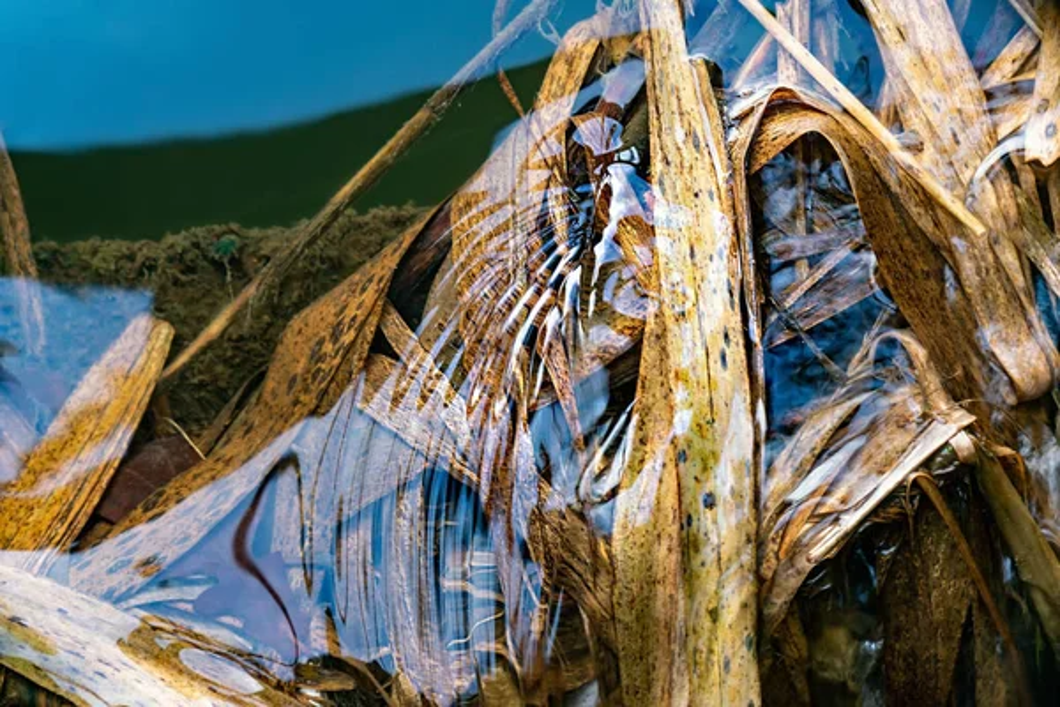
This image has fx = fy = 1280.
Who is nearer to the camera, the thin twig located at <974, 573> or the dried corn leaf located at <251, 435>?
the thin twig
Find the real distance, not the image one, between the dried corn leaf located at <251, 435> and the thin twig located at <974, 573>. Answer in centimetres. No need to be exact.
26 cm
